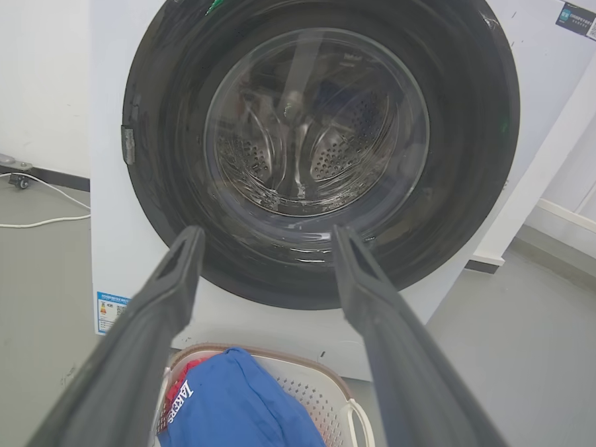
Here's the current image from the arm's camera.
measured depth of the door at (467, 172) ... 0.432 metres
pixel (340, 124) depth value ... 0.471 metres
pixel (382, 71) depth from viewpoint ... 0.404 metres
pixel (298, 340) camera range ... 0.634 metres
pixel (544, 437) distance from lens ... 0.743 metres
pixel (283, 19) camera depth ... 0.359 metres
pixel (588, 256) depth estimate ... 1.605 metres
